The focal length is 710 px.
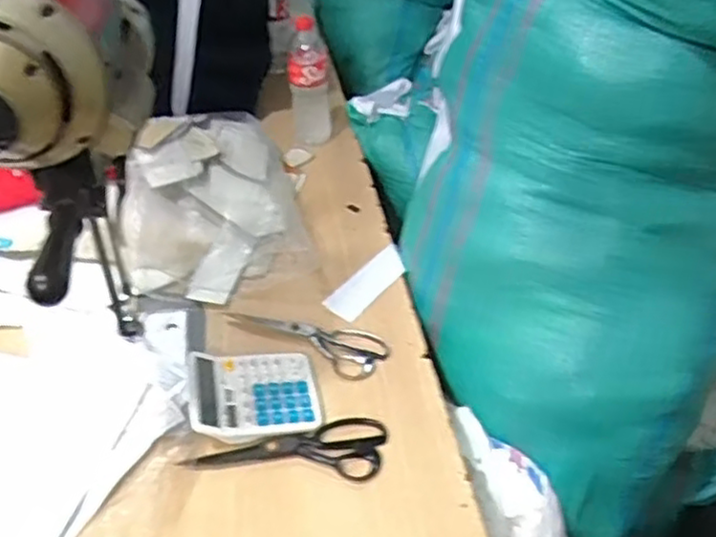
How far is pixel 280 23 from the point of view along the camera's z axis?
4.684 ft

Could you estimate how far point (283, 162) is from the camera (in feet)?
3.906

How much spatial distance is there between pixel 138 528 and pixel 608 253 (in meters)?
0.590

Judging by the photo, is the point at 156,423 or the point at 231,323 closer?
the point at 156,423

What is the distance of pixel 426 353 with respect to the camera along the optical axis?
889 mm

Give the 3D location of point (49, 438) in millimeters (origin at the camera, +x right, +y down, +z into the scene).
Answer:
(-342, 188, 781)

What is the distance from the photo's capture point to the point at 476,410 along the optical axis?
0.897m

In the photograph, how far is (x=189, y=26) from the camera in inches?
46.06

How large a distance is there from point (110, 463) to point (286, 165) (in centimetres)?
60.2

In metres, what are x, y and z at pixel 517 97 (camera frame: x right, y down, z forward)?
(0.186, -0.199, 0.828)

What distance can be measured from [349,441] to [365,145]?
25.01 inches

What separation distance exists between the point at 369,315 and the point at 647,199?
37.0 cm

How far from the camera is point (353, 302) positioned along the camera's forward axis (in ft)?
3.144

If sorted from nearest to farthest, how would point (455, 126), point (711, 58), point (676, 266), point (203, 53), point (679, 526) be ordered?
point (711, 58) → point (676, 266) → point (455, 126) → point (679, 526) → point (203, 53)

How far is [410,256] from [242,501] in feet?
1.339

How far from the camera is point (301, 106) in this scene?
1304 millimetres

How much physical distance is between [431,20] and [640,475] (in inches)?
45.29

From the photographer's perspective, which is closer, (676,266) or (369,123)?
(676,266)

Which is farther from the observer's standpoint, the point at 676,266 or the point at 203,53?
the point at 203,53

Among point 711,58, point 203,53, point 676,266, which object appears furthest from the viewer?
point 203,53

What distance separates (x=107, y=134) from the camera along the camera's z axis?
57.3cm

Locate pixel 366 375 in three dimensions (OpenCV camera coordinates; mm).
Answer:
(10, 129, 856)

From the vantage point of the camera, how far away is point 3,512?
704mm
